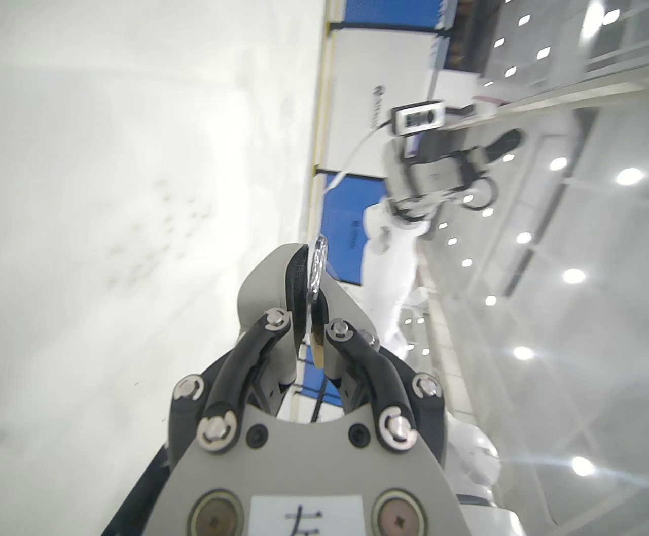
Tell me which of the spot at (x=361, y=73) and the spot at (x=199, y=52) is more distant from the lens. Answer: The spot at (x=361, y=73)
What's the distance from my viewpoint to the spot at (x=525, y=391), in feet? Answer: Around 18.7 ft
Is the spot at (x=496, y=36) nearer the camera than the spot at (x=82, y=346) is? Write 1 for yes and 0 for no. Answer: 0
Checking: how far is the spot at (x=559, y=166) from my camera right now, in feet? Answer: Around 16.6 ft
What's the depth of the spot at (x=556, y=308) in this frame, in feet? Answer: Around 17.1 ft
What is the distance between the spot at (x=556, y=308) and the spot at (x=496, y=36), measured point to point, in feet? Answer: Around 21.5 ft
